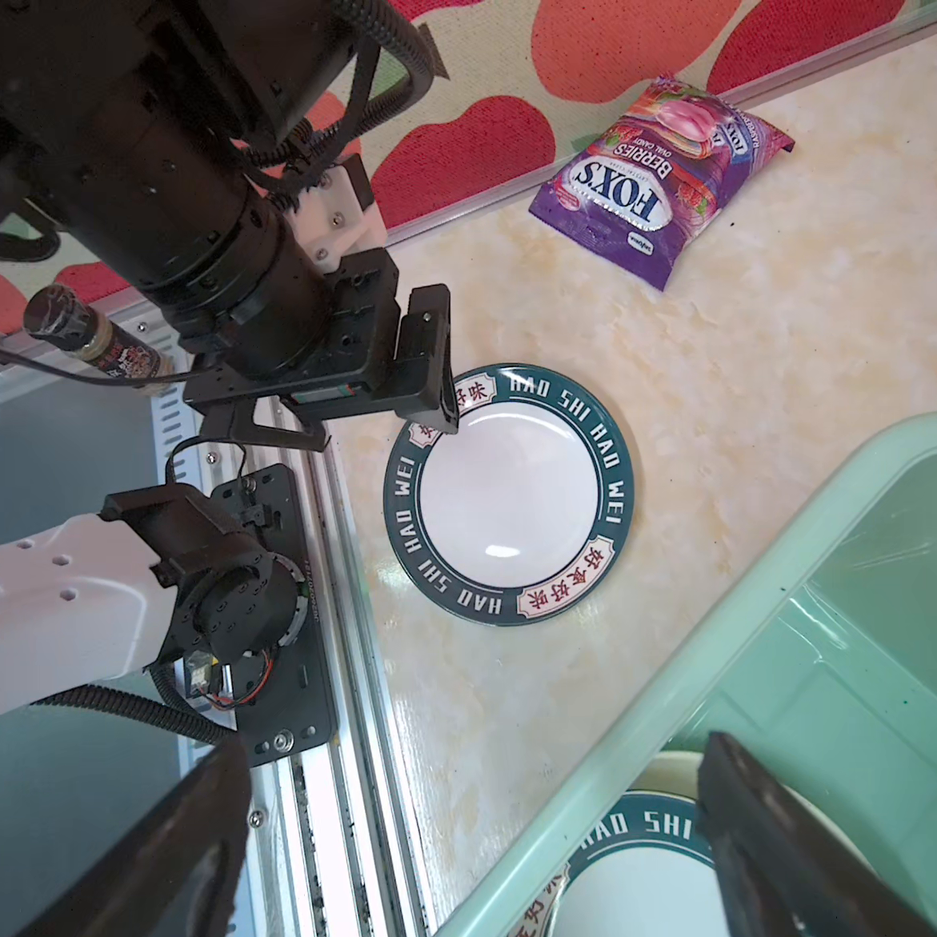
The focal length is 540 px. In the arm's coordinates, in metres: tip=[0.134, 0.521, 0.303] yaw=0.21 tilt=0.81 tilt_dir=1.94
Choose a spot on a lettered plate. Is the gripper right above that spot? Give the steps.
Lettered plate: pixel (510, 502)
Where the gripper would land: (535, 696)
Gap right in the picture ≈ -0.014 m
Gap up in the picture ≈ 0.125 m
Picture right, in the arm's axes = (cos(yaw), sin(yaw)) = (cos(0.21), sin(0.21)) = (0.978, 0.208)
Picture up, in the arm's axes = (-sin(yaw), cos(yaw)) = (-0.208, 0.978)
Move = gap right × picture right + gap up × picture up = -0.014 × (0.978, 0.208) + 0.125 × (-0.208, 0.978) = (-0.040, 0.119) m
Goal = tip + move = (0.134, 0.521) + (-0.040, 0.119) = (0.094, 0.640) m
Length of the move = √((-0.040)² + 0.119²) = 0.126 m
Lined up (within 0.02 m)? 0.126 ≥ 0.02, so no
